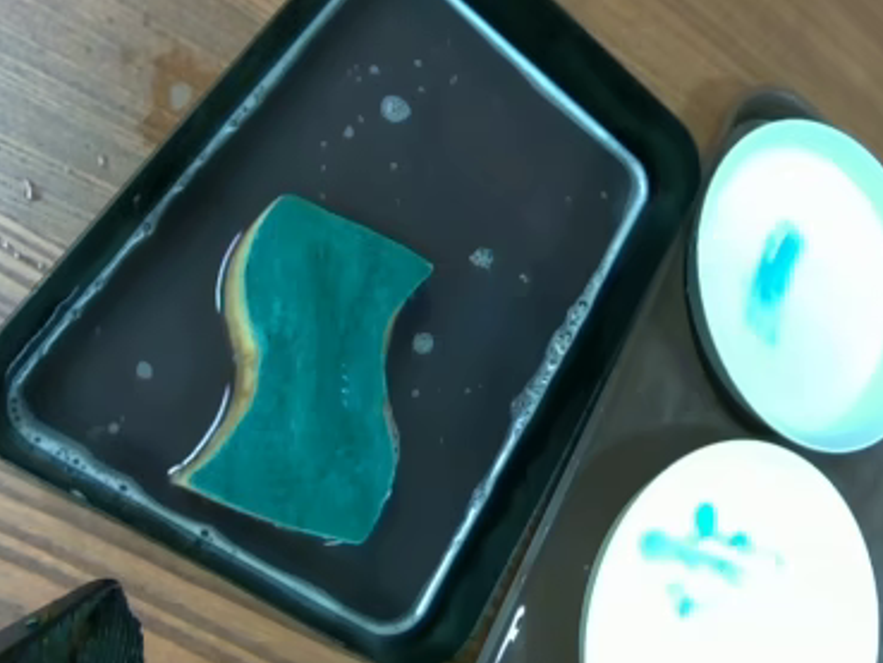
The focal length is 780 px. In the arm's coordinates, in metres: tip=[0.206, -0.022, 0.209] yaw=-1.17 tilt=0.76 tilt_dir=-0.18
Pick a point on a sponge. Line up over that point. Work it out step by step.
Sponge: at (295, 463)
Where the gripper would land: (260, 519)
Gap right in the image ≈ 0.010 m
Gap up in the image ≈ 0.019 m
Image right, in the arm's axes = (cos(yaw), sin(yaw)) = (cos(-1.17), sin(-1.17)) = (0.390, -0.921)
Image up, in the arm's axes = (-sin(yaw), cos(yaw)) = (0.921, 0.390)
Move = gap right * image right + gap up * image up = 0.010 * (0.390, -0.921) + 0.019 * (0.921, 0.390) = (0.021, -0.002) m
Goal = tip + move = (0.206, -0.022) + (0.021, -0.002) = (0.227, -0.024) m
Length of the move = sqrt(0.021^2 + (-0.002)^2) = 0.021 m
Lined up before moving (within 0.02 m)? 0.021 >= 0.02, so no
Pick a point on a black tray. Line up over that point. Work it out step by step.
Black tray: at (534, 161)
Where the gripper would land: (260, 519)
Gap right in the image ≈ 0.116 m
Gap up in the image ≈ 0.159 m
Image right, in the arm's axes = (cos(yaw), sin(yaw)) = (cos(-1.17), sin(-1.17)) = (0.390, -0.921)
Image up, in the arm's axes = (-sin(yaw), cos(yaw)) = (0.921, 0.390)
Move = gap right * image right + gap up * image up = 0.116 * (0.390, -0.921) + 0.159 * (0.921, 0.390) = (0.192, -0.045) m
Goal = tip + move = (0.206, -0.022) + (0.192, -0.045) = (0.398, -0.067) m
Length of the move = sqrt(0.192^2 + (-0.045)^2) = 0.197 m
Lined up before moving (within 0.02 m)? 0.197 >= 0.02, so no
